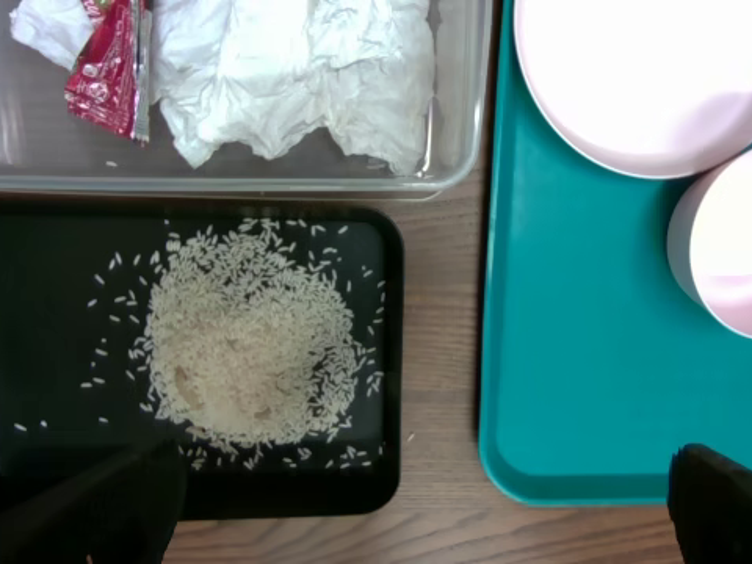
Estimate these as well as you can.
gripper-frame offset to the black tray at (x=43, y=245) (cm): 23.3 to the left, then 4.1 down, then 21.2 forward
